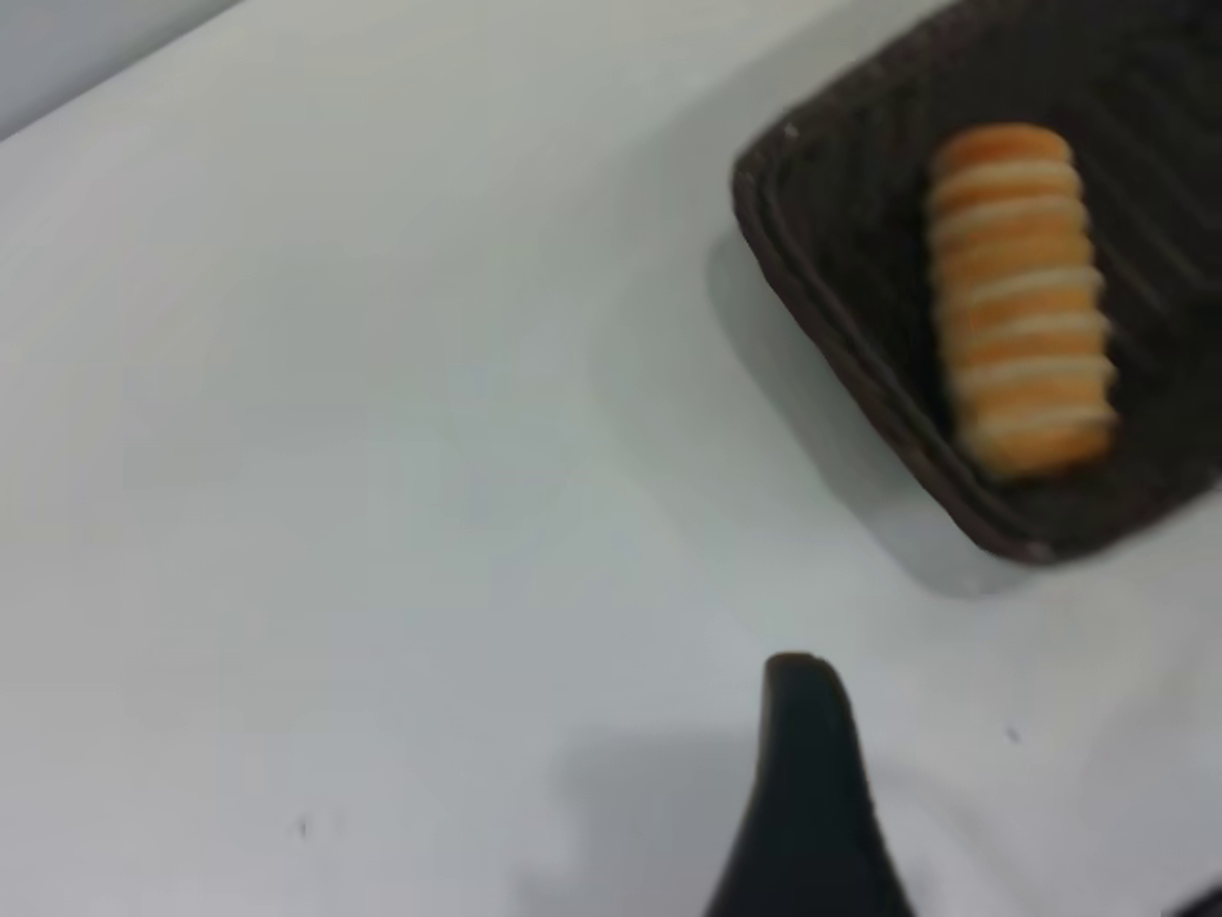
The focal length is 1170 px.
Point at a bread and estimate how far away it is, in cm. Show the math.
Position in the image: (1020, 323)
Endpoints: (996, 127), (1041, 471)
Size in the image = sqrt((1041 - 996)^2 + (471 - 127)^2) = 347 px
True size ≈ 14.3 cm
Distance from the camera = focal length * true size / size in the image = 1170 * 14.3 / 347 = 48.2 cm
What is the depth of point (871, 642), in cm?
49.7
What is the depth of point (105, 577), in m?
0.527
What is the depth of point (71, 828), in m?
0.504
